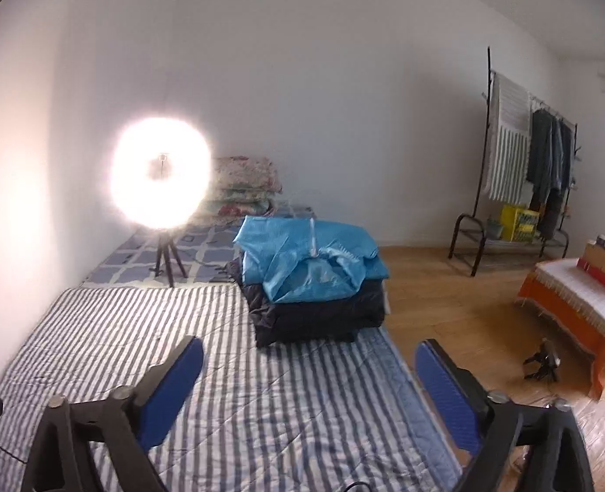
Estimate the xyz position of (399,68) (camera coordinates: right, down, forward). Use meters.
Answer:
(0.662, -1.241, 1.462)

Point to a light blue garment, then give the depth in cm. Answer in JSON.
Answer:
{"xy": [309, 263], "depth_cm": 58.6}

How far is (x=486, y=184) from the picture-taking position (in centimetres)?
152.8

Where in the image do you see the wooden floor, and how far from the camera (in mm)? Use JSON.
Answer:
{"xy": [459, 306], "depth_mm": 1282}

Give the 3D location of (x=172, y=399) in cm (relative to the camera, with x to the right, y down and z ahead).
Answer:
(-4.9, 5.7, 7.9)

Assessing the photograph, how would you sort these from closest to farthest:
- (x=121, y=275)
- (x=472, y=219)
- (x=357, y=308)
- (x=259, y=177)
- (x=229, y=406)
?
(x=229, y=406), (x=357, y=308), (x=121, y=275), (x=259, y=177), (x=472, y=219)

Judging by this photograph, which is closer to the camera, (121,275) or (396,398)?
(396,398)

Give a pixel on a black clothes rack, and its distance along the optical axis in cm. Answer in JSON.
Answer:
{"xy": [479, 239], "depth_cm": 160.1}

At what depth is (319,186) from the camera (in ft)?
5.78

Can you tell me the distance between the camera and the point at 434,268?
1.71 meters

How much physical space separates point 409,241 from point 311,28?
173.6cm

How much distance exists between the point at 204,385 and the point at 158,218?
1.769ft

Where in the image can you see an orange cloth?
[567,306]

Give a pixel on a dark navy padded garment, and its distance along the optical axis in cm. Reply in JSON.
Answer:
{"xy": [319, 310], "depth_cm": 53.7}

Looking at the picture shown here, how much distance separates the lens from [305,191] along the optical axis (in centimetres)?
176.4

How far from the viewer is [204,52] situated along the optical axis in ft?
4.23

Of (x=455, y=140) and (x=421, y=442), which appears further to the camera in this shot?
(x=455, y=140)

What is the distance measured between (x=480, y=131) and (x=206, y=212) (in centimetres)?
210.9

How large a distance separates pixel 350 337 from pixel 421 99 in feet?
5.74

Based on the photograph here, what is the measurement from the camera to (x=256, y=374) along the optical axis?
1.645 ft

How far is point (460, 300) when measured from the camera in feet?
4.39

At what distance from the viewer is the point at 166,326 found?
60.9cm
